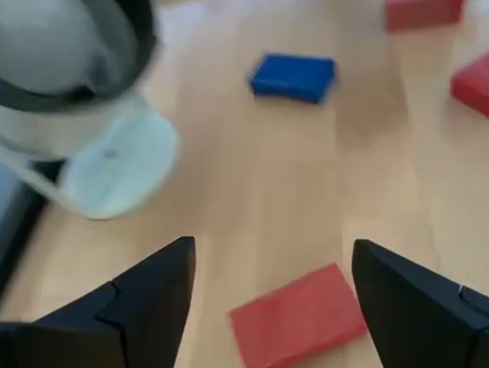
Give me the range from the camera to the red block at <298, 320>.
173 millimeters
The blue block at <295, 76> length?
65 millimeters
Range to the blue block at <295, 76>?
274 millimeters
